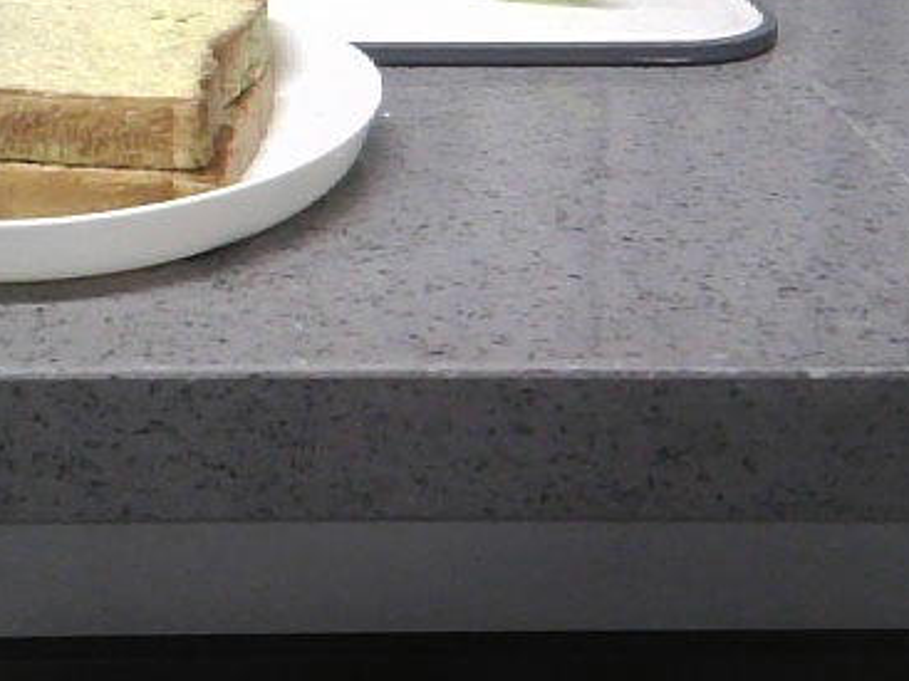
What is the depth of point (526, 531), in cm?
30.0
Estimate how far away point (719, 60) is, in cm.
44.1
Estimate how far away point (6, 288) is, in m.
0.287
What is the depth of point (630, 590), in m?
0.307
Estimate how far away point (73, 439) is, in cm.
26.4
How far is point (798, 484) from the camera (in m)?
0.270
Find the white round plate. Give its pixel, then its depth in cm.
(325, 100), 39.8 cm
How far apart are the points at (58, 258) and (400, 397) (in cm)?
8.5
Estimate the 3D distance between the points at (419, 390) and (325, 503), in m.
0.036
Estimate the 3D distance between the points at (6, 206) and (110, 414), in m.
0.070
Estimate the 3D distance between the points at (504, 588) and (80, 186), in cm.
14.6
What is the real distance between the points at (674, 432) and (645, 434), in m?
0.006
